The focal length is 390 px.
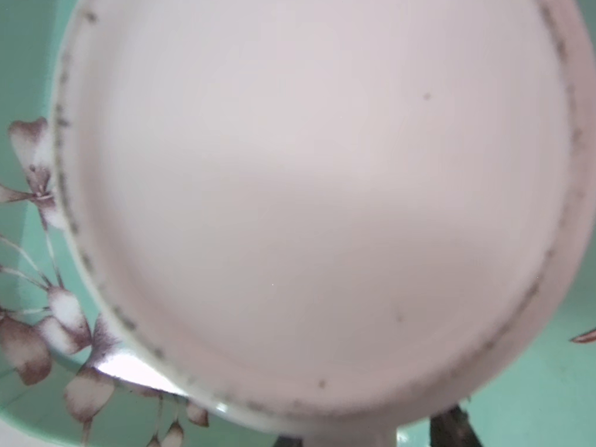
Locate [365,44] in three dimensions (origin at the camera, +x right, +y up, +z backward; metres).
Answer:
(0.010, 0.025, -0.055)

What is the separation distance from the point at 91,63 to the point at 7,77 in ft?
0.372

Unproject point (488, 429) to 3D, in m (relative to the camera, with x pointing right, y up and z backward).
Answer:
(0.066, -0.066, -0.131)

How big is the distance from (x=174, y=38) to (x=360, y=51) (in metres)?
0.027

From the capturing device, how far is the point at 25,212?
0.164 meters

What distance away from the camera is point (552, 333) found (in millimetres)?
122

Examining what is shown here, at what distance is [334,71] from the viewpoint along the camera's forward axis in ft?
0.184

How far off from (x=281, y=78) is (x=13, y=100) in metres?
0.134

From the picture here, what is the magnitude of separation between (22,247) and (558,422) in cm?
19.8

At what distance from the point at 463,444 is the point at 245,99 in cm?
6.9

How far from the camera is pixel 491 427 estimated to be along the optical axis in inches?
5.16

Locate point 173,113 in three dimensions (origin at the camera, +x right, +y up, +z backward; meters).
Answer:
(-0.017, 0.016, -0.062)

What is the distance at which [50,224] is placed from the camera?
163 millimetres

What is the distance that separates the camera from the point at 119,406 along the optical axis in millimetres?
160

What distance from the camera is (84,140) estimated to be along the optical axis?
0.063m

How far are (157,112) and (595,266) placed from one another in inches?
5.21

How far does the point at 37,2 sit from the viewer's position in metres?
0.150

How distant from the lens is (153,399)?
0.161m
